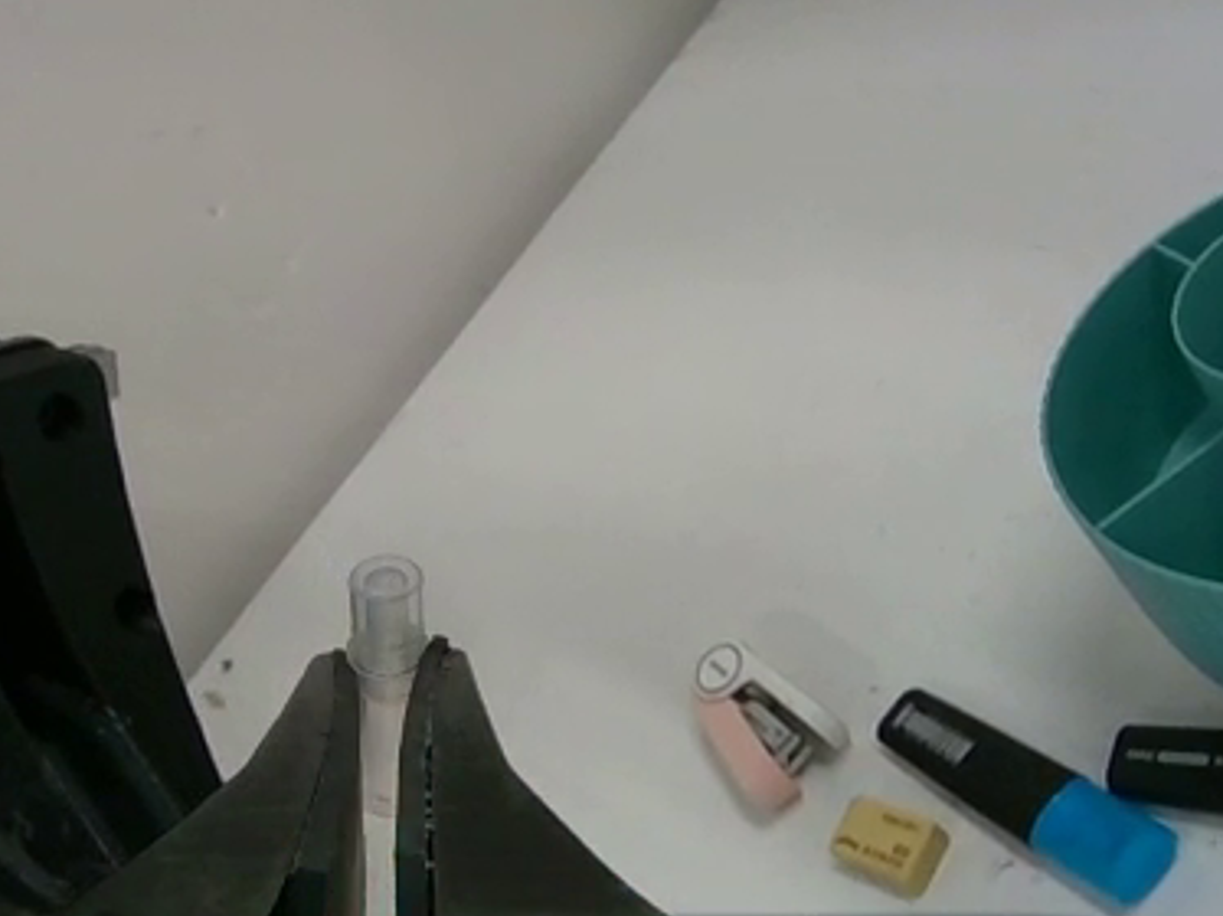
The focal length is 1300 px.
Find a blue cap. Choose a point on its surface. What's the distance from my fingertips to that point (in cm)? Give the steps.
Where the fingertips would meet: pixel (398, 683), depth ≈ 14.9 cm
Blue cap: pixel (1097, 835), depth ≈ 36.7 cm
Forward = object depth - fingertip depth = 36.7 - 14.9 = 21.8 cm
Right of the fingertips ≈ 19.2 cm
Down from the fingertips ≈ 7.2 cm
Distance = sqrt(forward^2 + right^2 + down^2) = sqrt(21.8^2 + 19.2^2 + 7.2^2) = 29.9 cm
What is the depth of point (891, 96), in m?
0.693
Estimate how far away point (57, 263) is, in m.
0.787
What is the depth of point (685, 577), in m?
0.577
